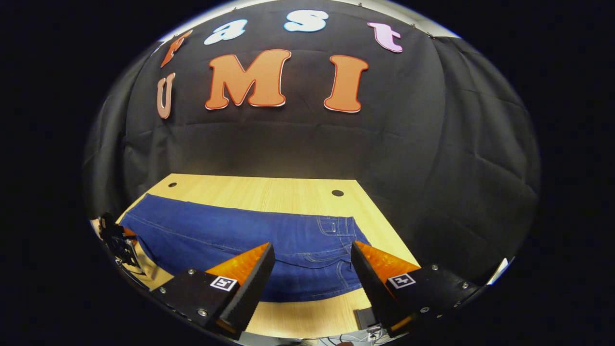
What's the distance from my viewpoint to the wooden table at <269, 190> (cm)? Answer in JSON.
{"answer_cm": 58.5}
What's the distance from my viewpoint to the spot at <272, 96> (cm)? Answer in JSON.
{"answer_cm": 47.5}
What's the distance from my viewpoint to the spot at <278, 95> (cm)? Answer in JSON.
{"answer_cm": 47.6}
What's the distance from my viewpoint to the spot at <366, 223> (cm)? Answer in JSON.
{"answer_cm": 44.7}
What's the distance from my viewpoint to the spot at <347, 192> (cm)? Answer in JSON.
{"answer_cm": 63.3}
